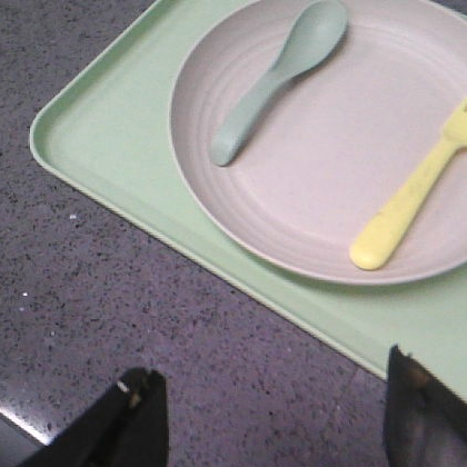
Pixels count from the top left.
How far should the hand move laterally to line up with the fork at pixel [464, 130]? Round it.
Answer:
Right 12 cm.
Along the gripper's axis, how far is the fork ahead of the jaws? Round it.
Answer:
Around 26 cm.
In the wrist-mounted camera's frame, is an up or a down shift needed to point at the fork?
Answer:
Up.
